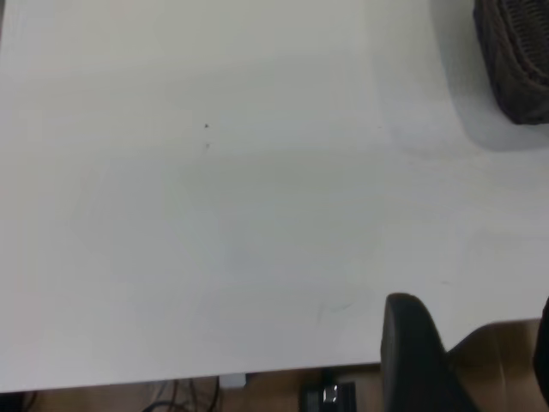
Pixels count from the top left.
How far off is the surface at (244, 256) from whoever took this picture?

The surface at (244, 256) sits about 46.5 centimetres away.

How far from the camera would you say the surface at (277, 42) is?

Looks like 53.7 centimetres.

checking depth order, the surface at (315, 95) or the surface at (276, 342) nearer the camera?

The surface at (276, 342), I think.

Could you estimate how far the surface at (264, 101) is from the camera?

Close to 51.5 centimetres.

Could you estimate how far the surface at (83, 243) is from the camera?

About 48.0 centimetres.

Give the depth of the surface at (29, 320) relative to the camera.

46.0 centimetres.

